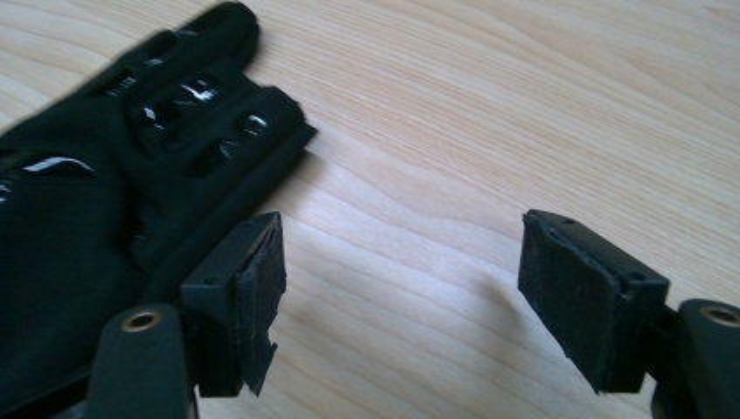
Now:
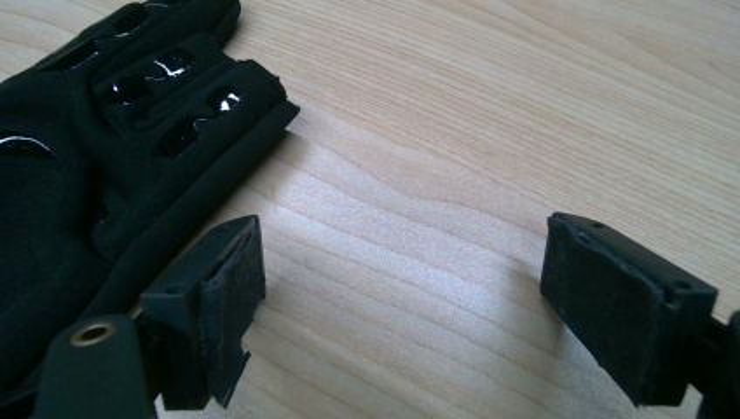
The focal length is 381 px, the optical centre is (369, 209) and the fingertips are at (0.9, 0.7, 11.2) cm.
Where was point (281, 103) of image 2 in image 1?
[301, 126]
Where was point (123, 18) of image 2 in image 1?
[157, 46]
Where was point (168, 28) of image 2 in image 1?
[196, 55]
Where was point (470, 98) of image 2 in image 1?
[477, 119]
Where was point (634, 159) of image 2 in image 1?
[632, 179]
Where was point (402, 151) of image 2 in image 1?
[413, 170]
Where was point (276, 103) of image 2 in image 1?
[296, 126]
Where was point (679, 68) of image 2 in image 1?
[678, 91]
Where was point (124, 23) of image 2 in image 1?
[157, 50]
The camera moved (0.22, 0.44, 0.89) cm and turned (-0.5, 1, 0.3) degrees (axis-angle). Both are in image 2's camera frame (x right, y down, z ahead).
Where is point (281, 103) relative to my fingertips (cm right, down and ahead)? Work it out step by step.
Same point in image 1: (301, 126)
Lens distortion: small
Corrected for the turn = (301, 126) rotated by (0.5, -1, -0.3) degrees = (294, 123)
Disparity in y = 123 - 103 = 20 px
Pixels from centre = 123 - 209 = -86 px
Depth = (focal length * move down - pixels from centre * move ahead) / disparity = (381 * 0.44 - (-86) * 0.89) / 20 = (167.64 - (-76.54)) / 20 = 244.18 / 20 = 12.2 cm
Right of the camera = (x - centre x) * depth / focal length = (281 - 369) * 12.2 / 381 = -2.8 cm
Down from the camera = (y - centre y) * depth / focal length = (103 - 209) * 12.2 / 381 = -3.4 cm
From the fingertips = (right, down, depth) - fingertips = (-2.8, -3.4, 12.2) - (0.9, 0.7, 11.2) = (-3.7, -4.1, 1.0) cm
If I closed now, would that point be between the fingertips? no
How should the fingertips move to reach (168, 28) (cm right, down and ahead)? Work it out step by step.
Same point in image 1: (196, 55)
Lens distortion: small
Corrected for the turn = (196, 55) rotated by (0.5, -1, -0.3) degrees = (186, 51)
Disparity in y = 51 - 28 = 23 px
Pixels from centre = 51 - 209 = -158 px
Depth = (focal length * move down - pixels from centre * move ahead) / disparity = (381 * 0.44 - (-158) * 0.89) / 23 = (167.64 - (-140.62)) / 23 = 308.26 / 23 = 13.4 cm
Right of the camera = (x - centre x) * depth / focal length = (168 - 369) * 13.4 / 381 = -7.1 cm
Down from the camera = (y - centre y) * depth / focal length = (28 - 209) * 13.4 / 381 = -6.4 cm
From the fingertips = (right, down, depth) - fingertips = (-7.1, -6.4, 13.4) - (0.9, 0.7, 11.2) = (-8.0, -7.1, 2.2) cm
If I closed now, would that point be between the fingertips? no
